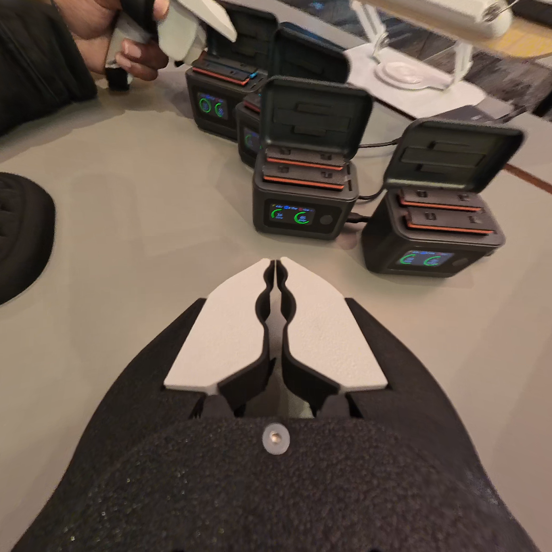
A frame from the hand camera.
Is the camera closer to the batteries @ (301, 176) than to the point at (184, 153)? Yes.
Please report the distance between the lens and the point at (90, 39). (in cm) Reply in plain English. Close to 23.5 cm.
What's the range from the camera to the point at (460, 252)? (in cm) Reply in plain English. About 15.6 cm.
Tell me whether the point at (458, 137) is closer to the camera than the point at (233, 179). Yes.
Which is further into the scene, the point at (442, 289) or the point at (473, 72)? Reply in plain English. The point at (473, 72) is more distant.
